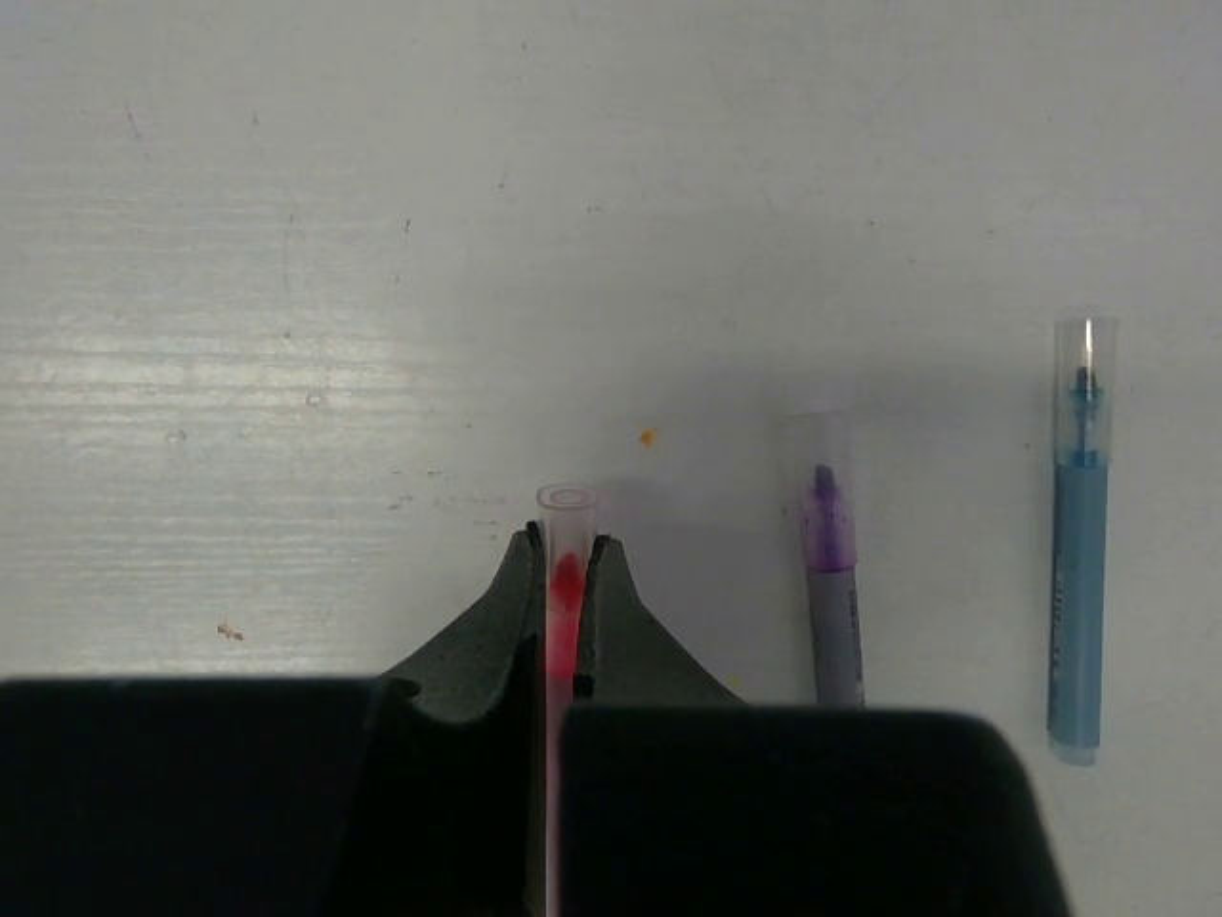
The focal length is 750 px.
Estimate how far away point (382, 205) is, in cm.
16.9
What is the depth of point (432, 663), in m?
0.083
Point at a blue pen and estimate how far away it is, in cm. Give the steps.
Pixel: (1083, 402)
Endpoints: (1074, 763), (1086, 319)
Apparent span = sqrt((1086 - 1074)^2 + (763 - 319)^2) = 444 px
Physical span ≈ 12.3 cm
Distance from the camera = focal length * physical span / apparent span = 750 * 12.3 / 444 = 20.8 cm
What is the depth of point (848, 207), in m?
0.186
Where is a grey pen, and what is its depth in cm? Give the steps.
Pixel: (821, 444)
Endpoints: (803, 562), (857, 558)
Apparent span = sqrt((857 - 803)^2 + (562 - 558)^2) = 54 px
Physical span ≈ 1.3 cm
Distance from the camera = focal length * physical span / apparent span = 750 * 1.3 / 54 = 18.1 cm
